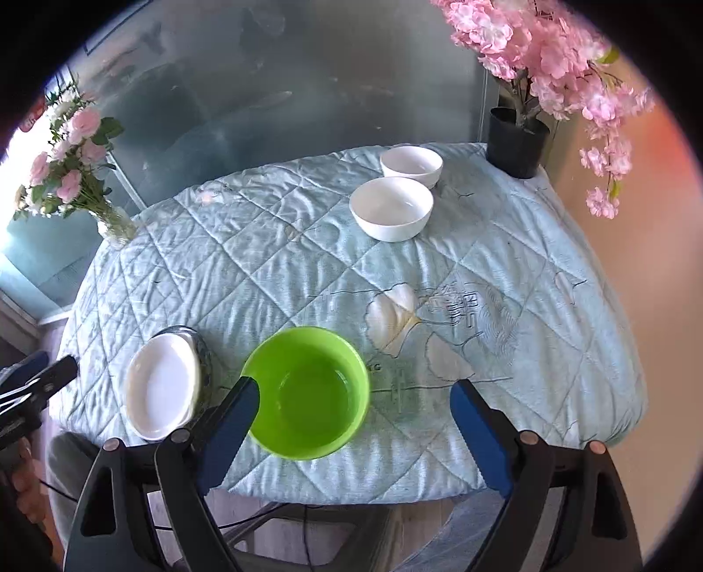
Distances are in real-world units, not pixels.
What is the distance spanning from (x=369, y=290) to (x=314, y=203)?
0.642ft

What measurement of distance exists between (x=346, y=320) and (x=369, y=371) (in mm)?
65

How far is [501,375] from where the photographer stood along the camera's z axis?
24.9 cm

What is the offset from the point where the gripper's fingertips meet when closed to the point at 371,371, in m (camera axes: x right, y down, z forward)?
(0.017, 0.033, 0.145)

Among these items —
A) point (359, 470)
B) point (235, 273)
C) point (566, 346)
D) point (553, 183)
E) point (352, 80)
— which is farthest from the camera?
point (352, 80)

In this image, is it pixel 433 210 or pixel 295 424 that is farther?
pixel 433 210

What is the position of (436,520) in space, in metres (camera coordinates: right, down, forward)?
(0.221, 0.581, 0.529)

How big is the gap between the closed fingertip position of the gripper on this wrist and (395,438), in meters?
0.15

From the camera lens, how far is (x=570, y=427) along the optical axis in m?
0.20

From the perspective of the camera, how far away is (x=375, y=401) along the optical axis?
0.846 feet

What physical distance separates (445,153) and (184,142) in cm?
65.7

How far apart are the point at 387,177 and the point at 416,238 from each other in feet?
0.33

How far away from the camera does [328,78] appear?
1.467 feet

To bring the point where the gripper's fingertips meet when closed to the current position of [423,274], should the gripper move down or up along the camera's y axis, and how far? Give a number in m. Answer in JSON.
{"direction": "up", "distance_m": 0.073}

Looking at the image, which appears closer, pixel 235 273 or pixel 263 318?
pixel 263 318

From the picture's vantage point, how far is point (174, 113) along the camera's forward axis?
17.39 inches

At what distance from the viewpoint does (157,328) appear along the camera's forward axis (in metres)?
0.35

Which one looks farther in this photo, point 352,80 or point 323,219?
point 352,80

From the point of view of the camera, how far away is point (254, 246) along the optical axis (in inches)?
15.61

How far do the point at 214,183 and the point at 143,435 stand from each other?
51.5cm

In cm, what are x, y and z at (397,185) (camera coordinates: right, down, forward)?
(6.4, -17.4, 36.5)

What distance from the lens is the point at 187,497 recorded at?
43mm

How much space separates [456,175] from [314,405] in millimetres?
428

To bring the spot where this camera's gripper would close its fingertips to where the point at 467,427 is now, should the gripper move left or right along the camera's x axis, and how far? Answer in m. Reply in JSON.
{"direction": "right", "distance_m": 0.042}

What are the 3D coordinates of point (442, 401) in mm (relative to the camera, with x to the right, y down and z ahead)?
(88, 97, 248)

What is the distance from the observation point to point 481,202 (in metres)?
0.38

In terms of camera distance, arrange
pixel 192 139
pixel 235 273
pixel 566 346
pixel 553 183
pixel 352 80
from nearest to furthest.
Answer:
pixel 566 346
pixel 235 273
pixel 553 183
pixel 352 80
pixel 192 139
